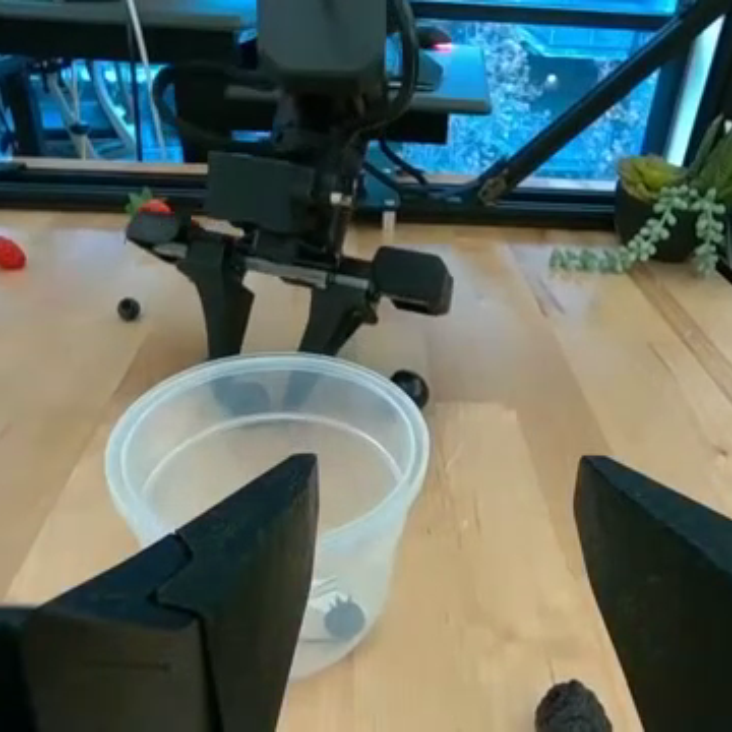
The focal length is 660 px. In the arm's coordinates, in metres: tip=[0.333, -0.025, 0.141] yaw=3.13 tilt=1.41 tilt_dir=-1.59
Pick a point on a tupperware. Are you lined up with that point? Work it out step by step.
Tupperware: pixel (204, 460)
Where the gripper would land, going straight down: below the image
Error right in the image ≈ -0.079 m
Error up in the image ≈ 0.121 m
Image right, in the arm's axes = (cos(yaw), sin(yaw)) = (cos(3.13), sin(3.13)) = (-1.000, 0.012)
Image up, in the arm's axes = (-sin(yaw), cos(yaw)) = (-0.012, -1.000)
Move = error right × image right + error up × image up = -0.079 × (-1.000, 0.012) + 0.121 × (-0.012, -1.000) = (0.078, -0.122) m
Target = tip + move = (0.333, -0.025) + (0.078, -0.122) = (0.411, -0.147) m
Distance to move = √(0.078² + (-0.122)²) = 0.145 m
Lined up (within 0.02 m)? 0.145 ≥ 0.02, so no
